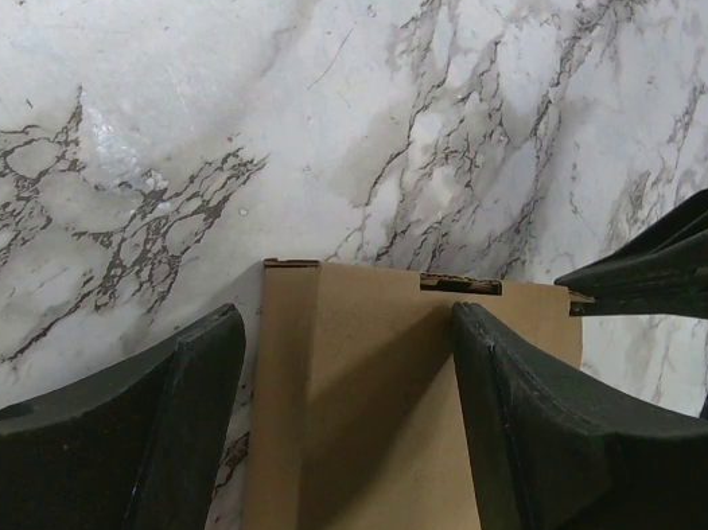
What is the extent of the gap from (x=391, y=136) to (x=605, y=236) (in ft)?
0.603

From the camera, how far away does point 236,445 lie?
174mm

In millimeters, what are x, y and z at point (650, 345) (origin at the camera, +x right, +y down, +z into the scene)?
(211, 57, 366)

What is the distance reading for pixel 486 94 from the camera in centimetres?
25.2

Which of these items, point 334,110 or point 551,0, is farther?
point 551,0

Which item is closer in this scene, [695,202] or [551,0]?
[695,202]

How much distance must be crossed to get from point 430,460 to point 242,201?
9.9 cm

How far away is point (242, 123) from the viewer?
17.4 cm

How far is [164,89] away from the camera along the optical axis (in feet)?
0.521

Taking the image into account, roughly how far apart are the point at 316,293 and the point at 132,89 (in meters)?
0.082

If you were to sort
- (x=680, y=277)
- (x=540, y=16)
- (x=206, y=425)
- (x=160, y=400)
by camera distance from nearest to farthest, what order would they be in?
(x=160, y=400) → (x=206, y=425) → (x=680, y=277) → (x=540, y=16)

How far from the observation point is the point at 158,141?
0.517 feet

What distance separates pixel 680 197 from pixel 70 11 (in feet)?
1.379

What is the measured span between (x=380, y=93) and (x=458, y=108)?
1.87 inches

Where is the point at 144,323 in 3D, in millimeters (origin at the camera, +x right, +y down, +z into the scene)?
(-61, 17, 156)

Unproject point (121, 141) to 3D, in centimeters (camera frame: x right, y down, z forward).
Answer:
(-6.6, -3.5, 15.1)

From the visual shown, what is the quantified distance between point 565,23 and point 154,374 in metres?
0.302

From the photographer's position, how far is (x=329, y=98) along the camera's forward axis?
195 mm

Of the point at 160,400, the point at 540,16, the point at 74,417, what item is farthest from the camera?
the point at 540,16

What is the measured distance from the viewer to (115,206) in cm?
15.1

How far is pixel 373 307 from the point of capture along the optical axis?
0.139 meters

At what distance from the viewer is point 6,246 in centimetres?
13.5

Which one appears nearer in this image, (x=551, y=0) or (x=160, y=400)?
(x=160, y=400)
